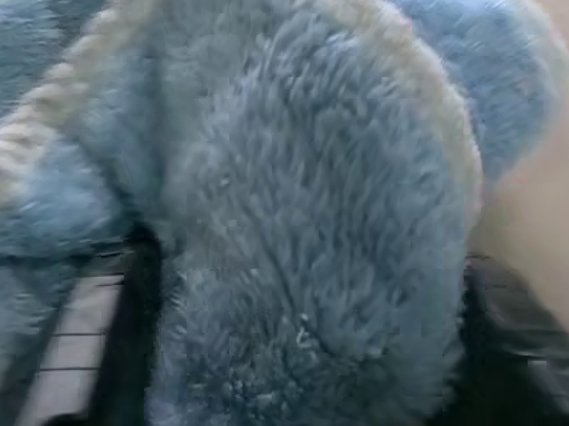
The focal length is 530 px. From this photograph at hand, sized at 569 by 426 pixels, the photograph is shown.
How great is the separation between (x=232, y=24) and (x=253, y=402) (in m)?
0.053

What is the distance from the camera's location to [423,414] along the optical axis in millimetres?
72

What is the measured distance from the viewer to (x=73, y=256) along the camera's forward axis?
0.266ft

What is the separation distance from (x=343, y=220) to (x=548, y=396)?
3.0 centimetres

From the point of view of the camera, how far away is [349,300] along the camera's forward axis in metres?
0.066

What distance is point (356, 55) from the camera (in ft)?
0.218

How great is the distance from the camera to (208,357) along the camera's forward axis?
0.072 metres

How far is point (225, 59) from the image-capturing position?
3.04 inches

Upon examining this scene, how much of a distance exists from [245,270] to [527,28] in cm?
6.8

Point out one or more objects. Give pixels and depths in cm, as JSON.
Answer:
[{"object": "towel", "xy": [309, 220], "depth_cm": 6.8}]

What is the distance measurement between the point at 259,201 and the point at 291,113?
0.012m

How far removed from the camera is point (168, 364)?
2.94 inches

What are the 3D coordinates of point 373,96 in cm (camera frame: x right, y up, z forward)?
(1.1, 1.4, 6.5)

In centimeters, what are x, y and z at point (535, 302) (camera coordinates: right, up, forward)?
(3.2, -1.2, 7.2)

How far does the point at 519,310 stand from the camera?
70 mm
